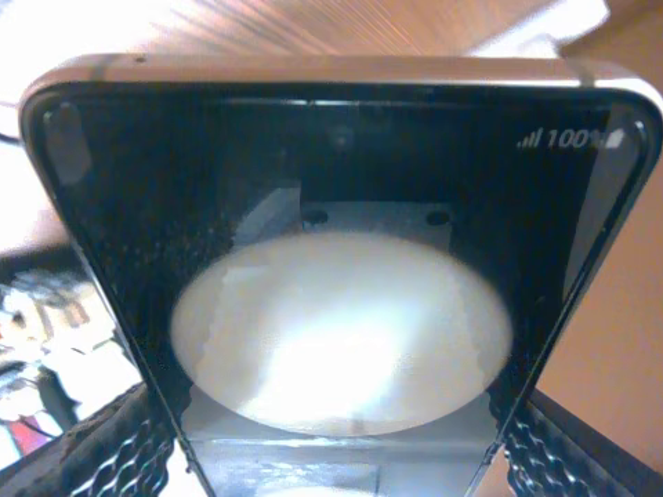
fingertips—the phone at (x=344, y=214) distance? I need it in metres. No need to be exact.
0.05 m
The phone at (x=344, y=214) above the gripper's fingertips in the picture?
yes
